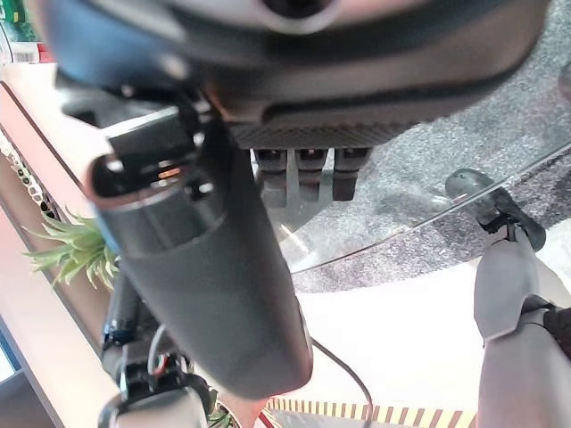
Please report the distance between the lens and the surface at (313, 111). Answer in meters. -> 0.06 m
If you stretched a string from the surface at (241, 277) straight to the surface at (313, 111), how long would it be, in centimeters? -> 4 cm
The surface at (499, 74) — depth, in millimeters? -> 45 mm
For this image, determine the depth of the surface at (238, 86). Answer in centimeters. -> 5 cm
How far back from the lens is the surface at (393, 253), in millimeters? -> 749 mm
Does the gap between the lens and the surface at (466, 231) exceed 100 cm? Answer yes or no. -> no
